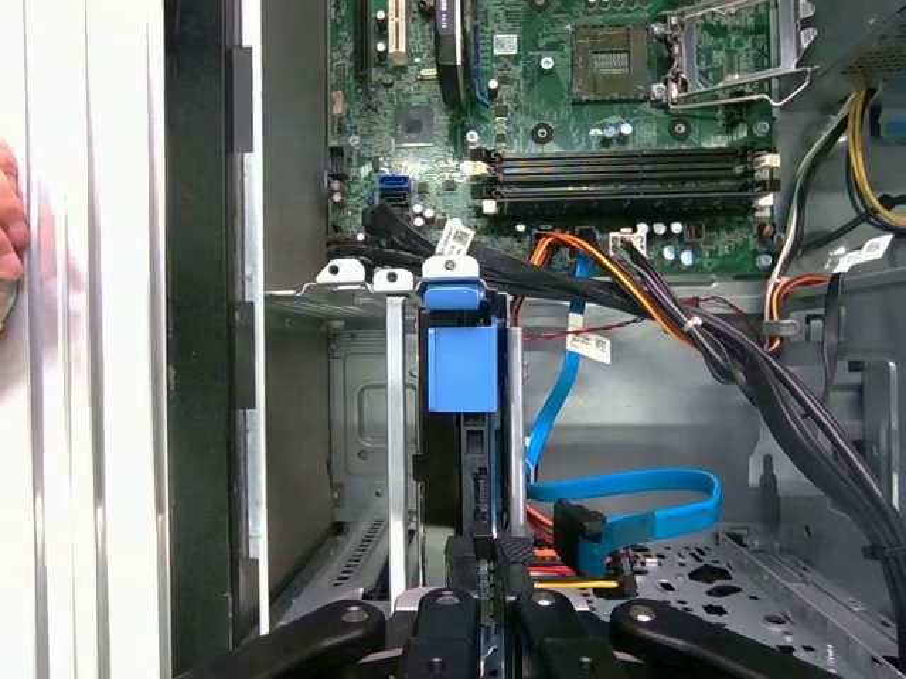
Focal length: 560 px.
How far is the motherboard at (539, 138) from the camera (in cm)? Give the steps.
Actual size ≈ 24.5 cm
Edge pixels: (331, 138), (773, 138)
Apparent size = 773 - 331 = 442 px
Depth = focal length × actual size / apparent size = 560 × 24.5 / 442 = 31.0 cm
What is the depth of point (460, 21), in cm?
24.5
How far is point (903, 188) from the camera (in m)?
0.308
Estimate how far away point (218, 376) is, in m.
0.161
